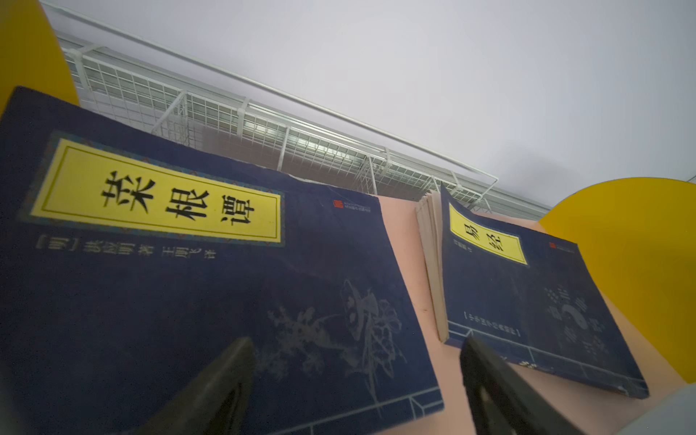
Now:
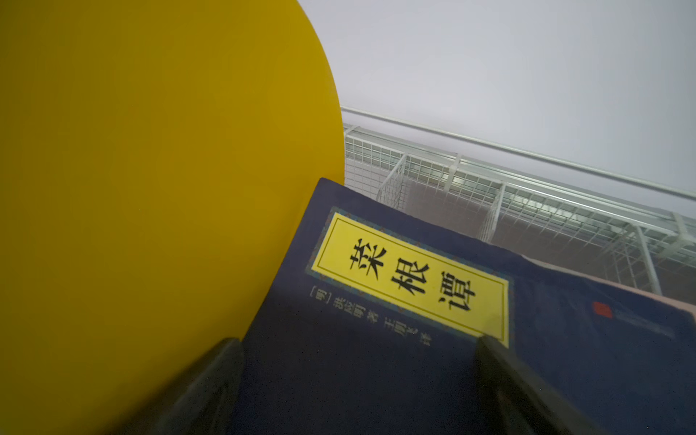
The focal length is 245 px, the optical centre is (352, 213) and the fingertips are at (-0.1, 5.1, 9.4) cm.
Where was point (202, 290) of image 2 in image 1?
out of view
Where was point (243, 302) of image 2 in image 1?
out of view
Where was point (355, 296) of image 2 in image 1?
[117, 235]
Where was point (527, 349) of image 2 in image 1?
[293, 239]
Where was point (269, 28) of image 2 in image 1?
out of view
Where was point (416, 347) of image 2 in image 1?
[200, 263]
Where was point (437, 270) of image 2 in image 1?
[218, 194]
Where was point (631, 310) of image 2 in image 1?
[352, 201]
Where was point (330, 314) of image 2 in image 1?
[80, 261]
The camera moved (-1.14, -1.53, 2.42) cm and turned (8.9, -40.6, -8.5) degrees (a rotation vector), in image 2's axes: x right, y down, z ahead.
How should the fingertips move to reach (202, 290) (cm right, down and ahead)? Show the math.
In image 1: out of view, so can't triangulate
Depth by eye ≈ 8.0 cm
Right of the camera ≈ -4.9 cm
Down from the camera ≈ 2.3 cm
From the fingertips = (right, down, depth) - fingertips = (-4.9, 2.3, 8.0) - (-0.1, 5.1, 9.4) = (-4.8, -2.8, -1.4) cm
Between the fingers? no
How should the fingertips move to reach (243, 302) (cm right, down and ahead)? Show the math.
In image 1: out of view, so can't triangulate
Depth by eye ≈ 9.9 cm
Right of the camera ≈ -4.4 cm
Down from the camera ≈ 3.4 cm
From the fingertips = (right, down, depth) - fingertips = (-4.4, 3.4, 9.9) - (-0.1, 5.1, 9.4) = (-4.3, -1.7, 0.5) cm
Between the fingers? maybe
